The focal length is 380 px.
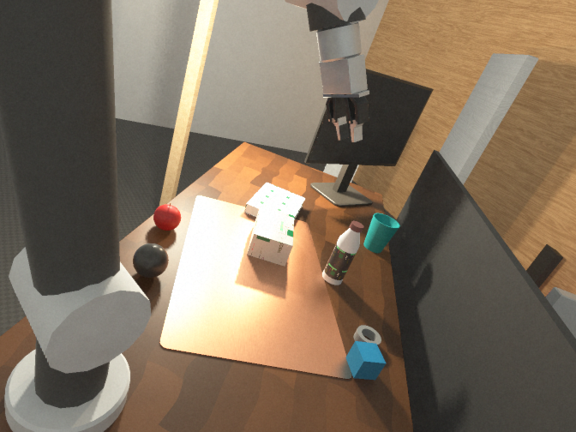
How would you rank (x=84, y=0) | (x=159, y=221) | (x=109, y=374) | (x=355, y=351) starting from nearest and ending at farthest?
(x=84, y=0)
(x=109, y=374)
(x=355, y=351)
(x=159, y=221)

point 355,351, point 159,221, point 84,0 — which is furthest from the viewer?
point 159,221

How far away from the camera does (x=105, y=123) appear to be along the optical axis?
296mm

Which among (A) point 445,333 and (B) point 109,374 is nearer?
(B) point 109,374

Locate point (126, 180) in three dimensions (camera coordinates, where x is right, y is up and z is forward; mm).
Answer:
(-1162, 256, 2685)

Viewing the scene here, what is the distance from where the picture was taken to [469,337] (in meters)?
0.790

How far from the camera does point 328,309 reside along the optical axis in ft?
2.751

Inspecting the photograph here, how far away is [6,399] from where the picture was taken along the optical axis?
1.414 feet

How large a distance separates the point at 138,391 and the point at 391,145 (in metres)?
1.256

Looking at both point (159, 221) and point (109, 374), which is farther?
point (159, 221)

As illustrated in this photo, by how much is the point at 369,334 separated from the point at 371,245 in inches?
15.26

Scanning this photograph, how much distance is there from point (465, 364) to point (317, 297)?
0.317m

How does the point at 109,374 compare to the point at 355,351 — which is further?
the point at 355,351

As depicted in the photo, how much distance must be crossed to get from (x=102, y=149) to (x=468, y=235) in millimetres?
901

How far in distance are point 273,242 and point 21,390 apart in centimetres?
55.5

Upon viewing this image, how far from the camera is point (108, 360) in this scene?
1.367 ft

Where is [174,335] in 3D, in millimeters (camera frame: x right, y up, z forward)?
(-191, -201, 633)

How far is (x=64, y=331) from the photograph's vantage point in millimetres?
349

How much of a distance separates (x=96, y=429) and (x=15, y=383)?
0.371 ft

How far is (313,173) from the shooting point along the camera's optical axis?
1.600 m

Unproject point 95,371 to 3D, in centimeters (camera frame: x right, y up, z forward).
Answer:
(-22.7, -18.4, 43.9)

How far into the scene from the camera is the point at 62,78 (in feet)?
0.831

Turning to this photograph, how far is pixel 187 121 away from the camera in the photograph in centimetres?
202.0
